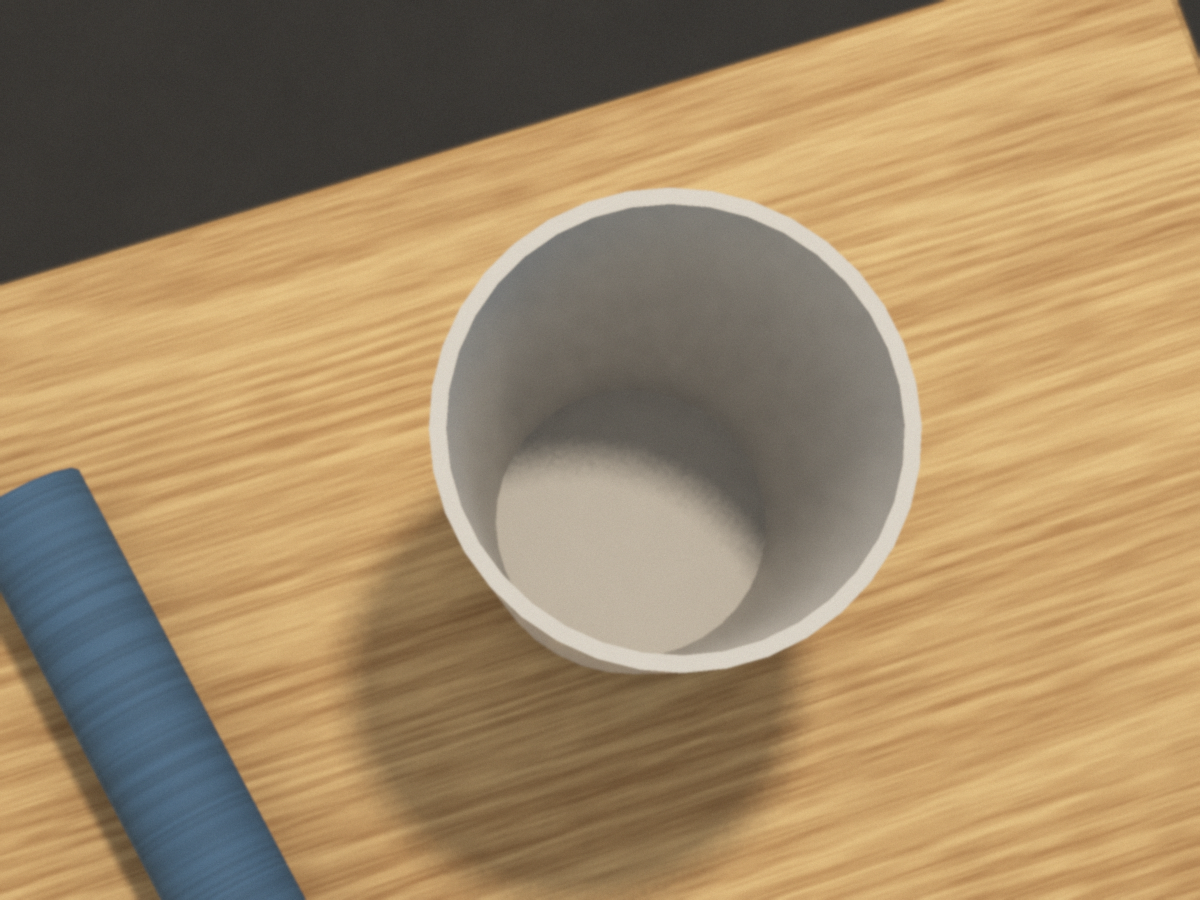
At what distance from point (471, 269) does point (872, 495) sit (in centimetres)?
12.7

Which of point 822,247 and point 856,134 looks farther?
point 856,134

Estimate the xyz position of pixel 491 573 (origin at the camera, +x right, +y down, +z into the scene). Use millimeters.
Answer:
(-19, 22, 619)

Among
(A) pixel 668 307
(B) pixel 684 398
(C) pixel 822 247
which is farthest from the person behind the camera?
(B) pixel 684 398

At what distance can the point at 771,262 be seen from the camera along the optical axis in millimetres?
648

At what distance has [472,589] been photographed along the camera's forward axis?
28.40 inches

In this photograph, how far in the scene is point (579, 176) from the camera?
0.740 metres

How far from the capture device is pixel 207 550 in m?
0.719

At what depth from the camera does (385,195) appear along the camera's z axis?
73.6cm

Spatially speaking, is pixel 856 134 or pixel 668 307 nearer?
pixel 668 307

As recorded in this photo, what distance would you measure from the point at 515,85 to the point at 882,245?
97.6 centimetres

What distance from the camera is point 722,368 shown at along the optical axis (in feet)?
2.306

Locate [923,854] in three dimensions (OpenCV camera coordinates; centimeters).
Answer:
(6.6, 8.2, 71.8)

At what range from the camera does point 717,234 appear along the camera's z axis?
645mm

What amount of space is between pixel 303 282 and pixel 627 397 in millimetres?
71

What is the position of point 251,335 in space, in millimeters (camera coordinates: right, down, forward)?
(-72, -24, 728)

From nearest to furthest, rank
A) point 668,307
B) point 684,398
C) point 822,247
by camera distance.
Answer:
point 822,247 < point 668,307 < point 684,398

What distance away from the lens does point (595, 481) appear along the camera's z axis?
2.373 ft

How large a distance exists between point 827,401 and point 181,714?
14.0cm

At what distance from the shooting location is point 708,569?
0.722m

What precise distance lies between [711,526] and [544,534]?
0.034 m

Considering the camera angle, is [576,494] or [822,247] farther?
[576,494]

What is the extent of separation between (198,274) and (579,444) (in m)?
0.087
